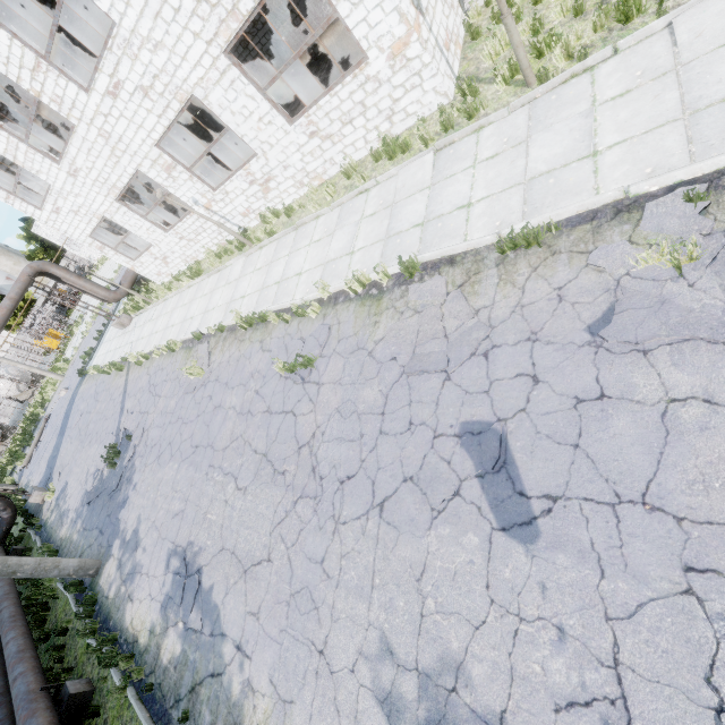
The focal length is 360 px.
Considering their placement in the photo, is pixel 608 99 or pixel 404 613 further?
pixel 608 99

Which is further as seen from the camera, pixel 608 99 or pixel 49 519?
pixel 49 519

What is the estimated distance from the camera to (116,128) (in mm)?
11266

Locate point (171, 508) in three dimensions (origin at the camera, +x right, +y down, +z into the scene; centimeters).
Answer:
(-503, 383, 955)

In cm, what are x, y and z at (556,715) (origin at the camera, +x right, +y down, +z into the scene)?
(177, 321, 330)

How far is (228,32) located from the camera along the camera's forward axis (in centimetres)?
816

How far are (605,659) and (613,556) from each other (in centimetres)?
86

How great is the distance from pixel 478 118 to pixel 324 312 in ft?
17.1

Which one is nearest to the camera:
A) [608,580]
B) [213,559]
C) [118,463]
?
[608,580]

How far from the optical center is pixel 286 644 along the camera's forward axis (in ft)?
18.1

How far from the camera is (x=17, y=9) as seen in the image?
17062 mm

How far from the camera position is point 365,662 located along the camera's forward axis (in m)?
4.62

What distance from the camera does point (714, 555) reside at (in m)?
3.06

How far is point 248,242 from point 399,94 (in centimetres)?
726

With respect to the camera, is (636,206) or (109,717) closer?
(636,206)

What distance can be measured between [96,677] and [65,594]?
432cm

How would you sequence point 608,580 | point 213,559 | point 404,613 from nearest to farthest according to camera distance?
1. point 608,580
2. point 404,613
3. point 213,559

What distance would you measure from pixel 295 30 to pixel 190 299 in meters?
12.7

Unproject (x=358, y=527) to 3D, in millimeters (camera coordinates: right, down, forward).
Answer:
(-60, 2501, 5500)

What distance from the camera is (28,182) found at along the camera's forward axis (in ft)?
55.1

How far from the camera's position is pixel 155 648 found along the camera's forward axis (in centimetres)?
759

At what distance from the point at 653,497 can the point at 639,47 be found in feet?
22.2

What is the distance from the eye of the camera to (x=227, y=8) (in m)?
7.75
